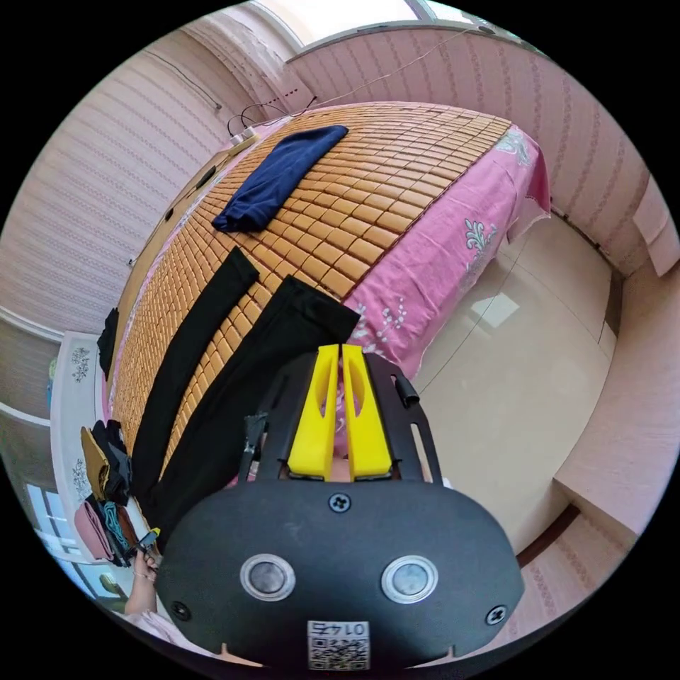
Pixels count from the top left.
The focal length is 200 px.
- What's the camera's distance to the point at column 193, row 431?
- 11.2 in
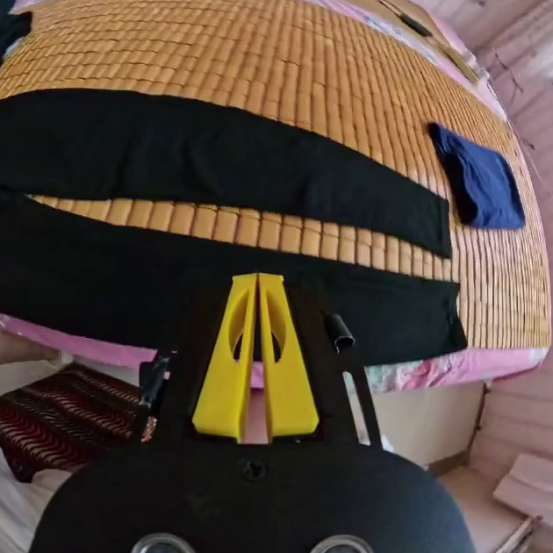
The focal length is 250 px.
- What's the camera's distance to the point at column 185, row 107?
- 11.5 in
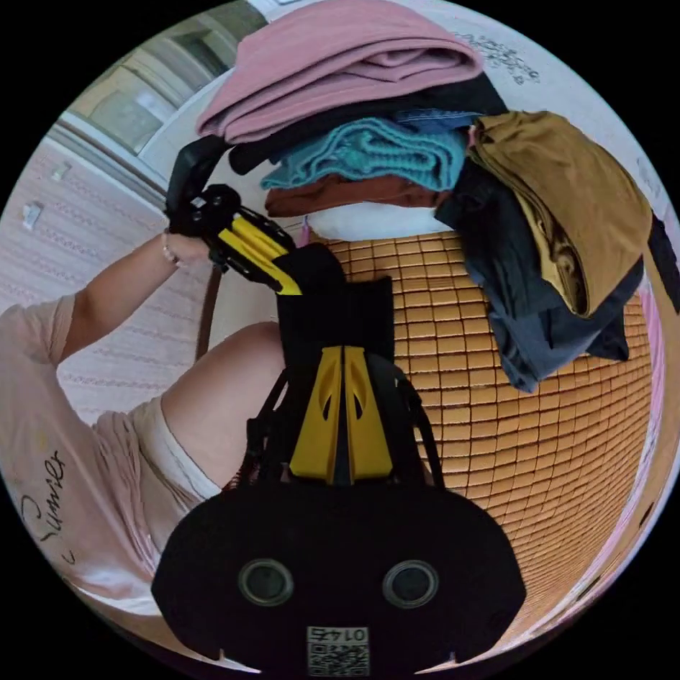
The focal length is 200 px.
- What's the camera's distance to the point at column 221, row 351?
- 13.7 in
